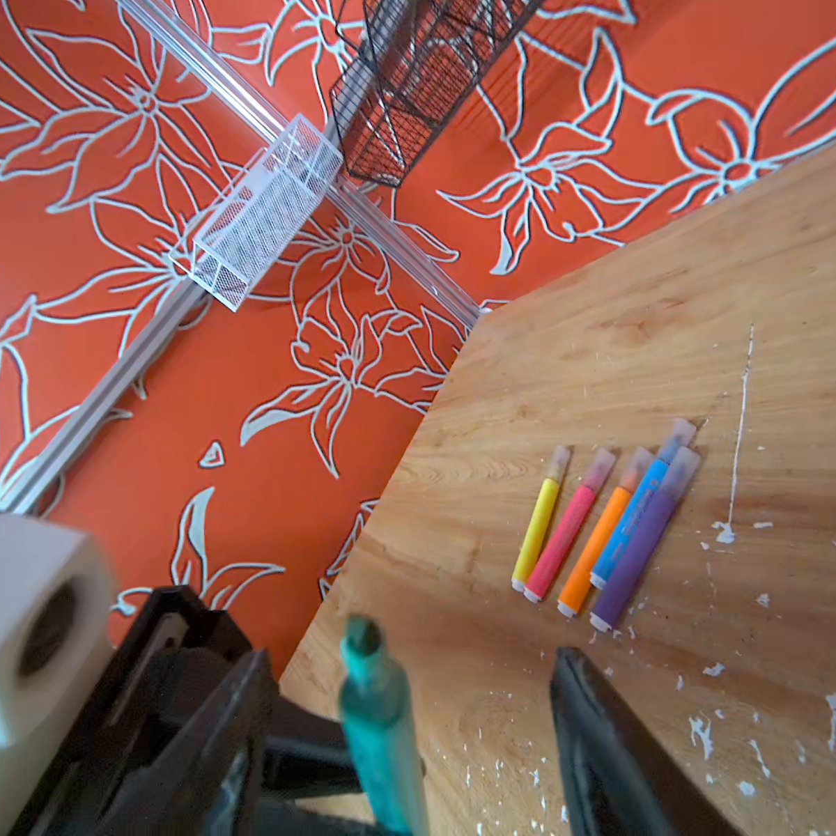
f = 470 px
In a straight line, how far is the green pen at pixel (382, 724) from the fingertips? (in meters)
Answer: 0.010 meters.
